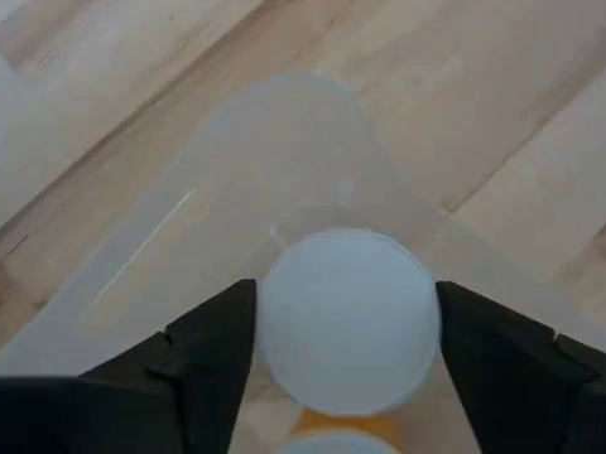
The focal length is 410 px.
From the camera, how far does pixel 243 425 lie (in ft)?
0.566

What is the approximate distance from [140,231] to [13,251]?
0.062m

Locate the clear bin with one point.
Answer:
(284,126)

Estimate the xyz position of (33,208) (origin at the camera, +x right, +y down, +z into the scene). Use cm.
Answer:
(-12.9, -0.9, 19.8)

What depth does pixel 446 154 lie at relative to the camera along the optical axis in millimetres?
187

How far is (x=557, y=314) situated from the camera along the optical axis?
16.9cm

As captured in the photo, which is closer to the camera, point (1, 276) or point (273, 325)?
point (273, 325)

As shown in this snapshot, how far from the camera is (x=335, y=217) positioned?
186mm

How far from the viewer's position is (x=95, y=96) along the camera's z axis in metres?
0.206

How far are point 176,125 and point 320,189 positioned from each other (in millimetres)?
77

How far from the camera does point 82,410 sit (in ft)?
0.123

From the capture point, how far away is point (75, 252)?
19.3cm

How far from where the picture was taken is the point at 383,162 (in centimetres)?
18.9

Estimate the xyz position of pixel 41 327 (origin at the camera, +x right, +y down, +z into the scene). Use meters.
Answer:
(-0.120, 0.046, 0.189)

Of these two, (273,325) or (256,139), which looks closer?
(273,325)

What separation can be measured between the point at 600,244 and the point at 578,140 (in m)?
0.048

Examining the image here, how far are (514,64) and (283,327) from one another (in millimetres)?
176

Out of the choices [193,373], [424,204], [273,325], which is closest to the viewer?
[193,373]

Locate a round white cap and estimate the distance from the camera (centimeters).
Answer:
(346,320), 9.3 centimeters
